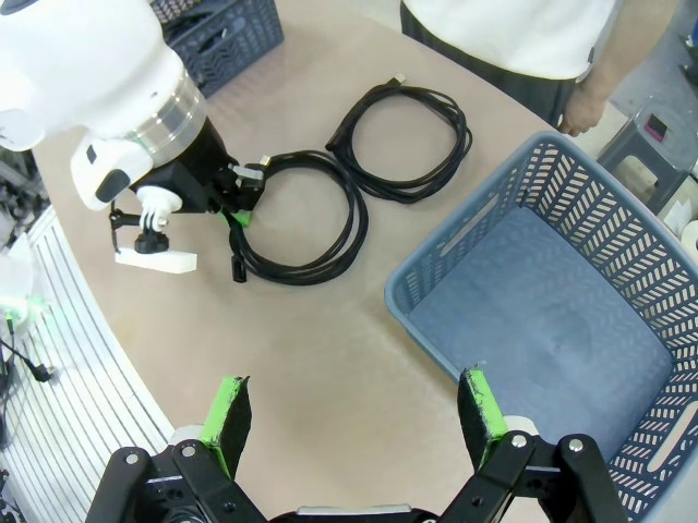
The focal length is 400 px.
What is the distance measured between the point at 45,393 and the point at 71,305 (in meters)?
0.196

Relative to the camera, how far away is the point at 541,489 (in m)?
0.085

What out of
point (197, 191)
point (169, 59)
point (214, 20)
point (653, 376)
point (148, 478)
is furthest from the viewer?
point (214, 20)

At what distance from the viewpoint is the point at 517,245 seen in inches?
16.12

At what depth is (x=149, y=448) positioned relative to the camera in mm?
538

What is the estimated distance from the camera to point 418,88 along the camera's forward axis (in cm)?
47.8

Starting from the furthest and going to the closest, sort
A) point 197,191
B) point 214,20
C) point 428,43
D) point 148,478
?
1. point 428,43
2. point 214,20
3. point 197,191
4. point 148,478

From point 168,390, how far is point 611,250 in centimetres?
51.6

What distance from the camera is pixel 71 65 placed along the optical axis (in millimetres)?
162

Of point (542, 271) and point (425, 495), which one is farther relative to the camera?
point (542, 271)

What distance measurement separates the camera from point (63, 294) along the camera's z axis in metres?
0.653

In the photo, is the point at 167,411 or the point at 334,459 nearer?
the point at 334,459

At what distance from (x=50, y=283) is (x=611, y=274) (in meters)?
0.972

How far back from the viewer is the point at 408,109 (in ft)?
1.591

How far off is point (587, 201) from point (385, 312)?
236mm

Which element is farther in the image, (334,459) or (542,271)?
(542,271)

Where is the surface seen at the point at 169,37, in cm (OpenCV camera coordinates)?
(-33.7, -43.4, 59.5)

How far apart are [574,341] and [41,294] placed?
946mm

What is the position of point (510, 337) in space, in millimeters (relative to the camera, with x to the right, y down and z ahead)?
(167, 70, 383)

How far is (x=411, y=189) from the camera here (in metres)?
0.447

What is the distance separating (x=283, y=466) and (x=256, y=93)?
49.8 centimetres

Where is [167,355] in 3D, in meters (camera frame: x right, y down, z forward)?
(-0.219, 0.104, 0.432)

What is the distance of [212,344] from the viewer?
1.405 ft
